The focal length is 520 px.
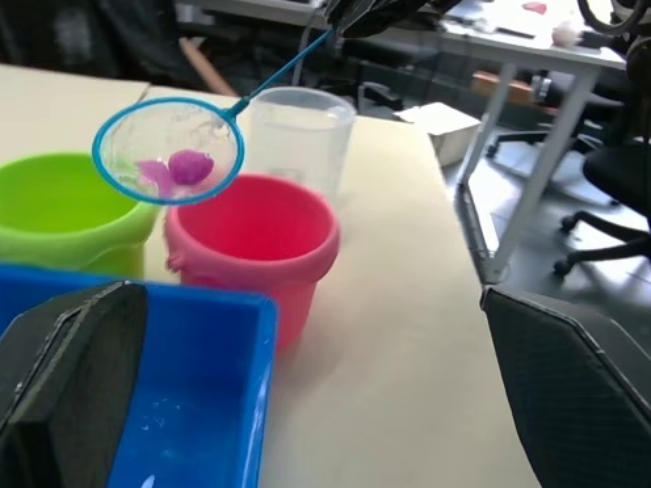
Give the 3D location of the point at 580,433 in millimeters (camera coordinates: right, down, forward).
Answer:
(34, 26, 69)

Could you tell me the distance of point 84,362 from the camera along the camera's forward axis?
0.064 meters

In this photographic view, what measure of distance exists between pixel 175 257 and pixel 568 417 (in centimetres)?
24.8

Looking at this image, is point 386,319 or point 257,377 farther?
point 386,319

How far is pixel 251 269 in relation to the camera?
28.7 cm

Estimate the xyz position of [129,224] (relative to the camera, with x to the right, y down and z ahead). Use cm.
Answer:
(-11.4, -1.1, 29.4)

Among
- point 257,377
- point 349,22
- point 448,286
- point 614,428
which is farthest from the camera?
point 448,286

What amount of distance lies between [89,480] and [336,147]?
37.9 centimetres

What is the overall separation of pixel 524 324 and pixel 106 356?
0.065 meters

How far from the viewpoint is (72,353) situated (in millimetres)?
62

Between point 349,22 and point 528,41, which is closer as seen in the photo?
point 349,22

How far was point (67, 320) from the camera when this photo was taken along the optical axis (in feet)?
0.225

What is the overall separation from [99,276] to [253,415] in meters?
0.127

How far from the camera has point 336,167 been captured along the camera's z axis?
17.53 inches

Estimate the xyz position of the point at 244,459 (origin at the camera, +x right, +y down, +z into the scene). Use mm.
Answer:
(-33, 87, 202)

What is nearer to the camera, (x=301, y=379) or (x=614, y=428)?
(x=614, y=428)

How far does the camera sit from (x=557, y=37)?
44.14 inches

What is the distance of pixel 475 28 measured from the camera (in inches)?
44.65

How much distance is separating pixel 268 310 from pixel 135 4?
92.0cm

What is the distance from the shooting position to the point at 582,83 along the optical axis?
1.117 m

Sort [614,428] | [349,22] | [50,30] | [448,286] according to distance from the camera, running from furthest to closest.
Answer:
[50,30] → [448,286] → [349,22] → [614,428]

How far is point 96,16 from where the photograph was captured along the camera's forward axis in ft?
3.139

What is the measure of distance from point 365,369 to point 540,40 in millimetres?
1034
